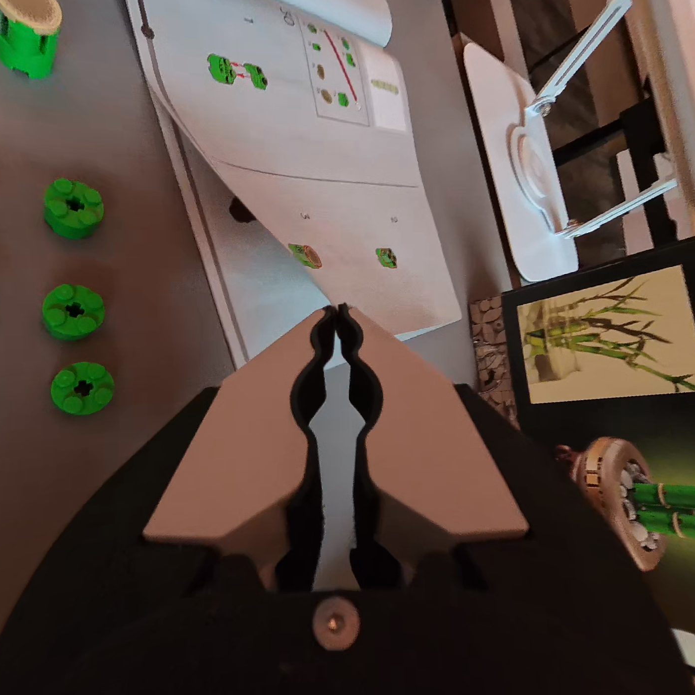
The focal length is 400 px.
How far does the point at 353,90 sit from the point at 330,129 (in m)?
0.037

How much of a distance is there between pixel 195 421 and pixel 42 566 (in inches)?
1.33

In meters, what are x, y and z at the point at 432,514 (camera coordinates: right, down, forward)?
(0.014, 0.028, 0.067)

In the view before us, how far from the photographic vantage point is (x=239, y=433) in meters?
0.083

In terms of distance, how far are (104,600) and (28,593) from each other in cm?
1.2

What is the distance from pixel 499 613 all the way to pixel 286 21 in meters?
0.267

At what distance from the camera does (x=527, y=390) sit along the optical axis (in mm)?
255

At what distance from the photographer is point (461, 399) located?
9.2 cm

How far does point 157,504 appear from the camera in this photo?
6.9 cm

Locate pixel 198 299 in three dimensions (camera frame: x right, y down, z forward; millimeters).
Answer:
(-59, -19, 157)

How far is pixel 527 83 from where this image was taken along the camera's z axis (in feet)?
1.481

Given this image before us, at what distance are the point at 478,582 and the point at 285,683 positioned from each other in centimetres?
3.0

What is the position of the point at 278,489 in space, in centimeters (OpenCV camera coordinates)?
(-1.2, 2.5, 7.1)

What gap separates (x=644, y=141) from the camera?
127.4 cm

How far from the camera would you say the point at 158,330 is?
145 mm

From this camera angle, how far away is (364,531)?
0.184 m

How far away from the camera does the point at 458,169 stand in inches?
12.56

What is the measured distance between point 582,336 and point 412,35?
0.257m
